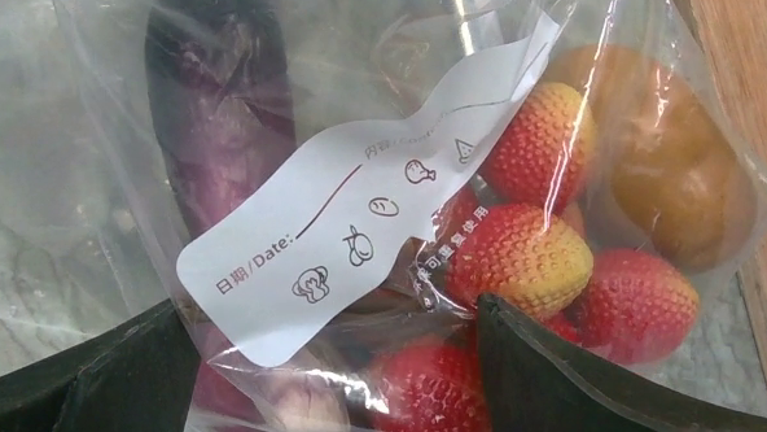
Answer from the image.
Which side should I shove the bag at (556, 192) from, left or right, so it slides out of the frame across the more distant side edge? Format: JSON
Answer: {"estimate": "right"}
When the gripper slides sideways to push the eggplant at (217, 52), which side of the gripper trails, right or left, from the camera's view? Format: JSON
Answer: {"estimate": "right"}
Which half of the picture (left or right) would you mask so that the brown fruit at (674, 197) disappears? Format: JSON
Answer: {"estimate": "right"}
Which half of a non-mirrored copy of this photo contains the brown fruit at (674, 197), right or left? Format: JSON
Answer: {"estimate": "right"}
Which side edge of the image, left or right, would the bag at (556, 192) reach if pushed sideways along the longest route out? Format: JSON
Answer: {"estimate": "left"}
